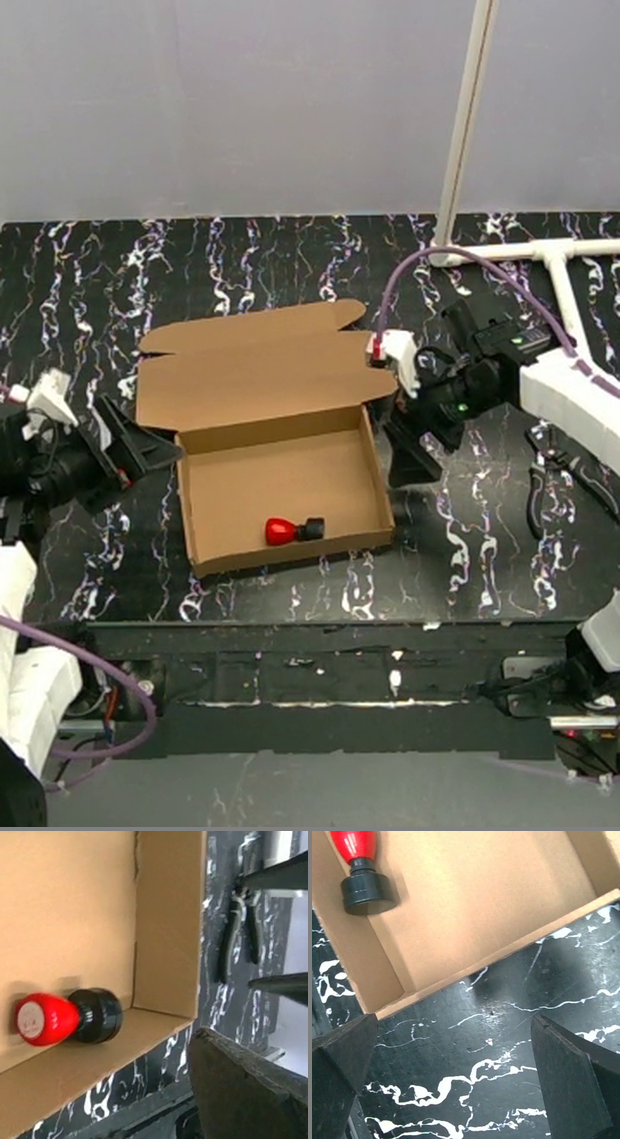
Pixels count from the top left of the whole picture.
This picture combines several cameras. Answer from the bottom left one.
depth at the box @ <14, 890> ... 30.1 cm
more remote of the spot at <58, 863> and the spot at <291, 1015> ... The spot at <291, 1015>
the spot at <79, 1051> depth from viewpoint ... 35.3 cm
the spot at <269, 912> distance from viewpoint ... 75.5 cm
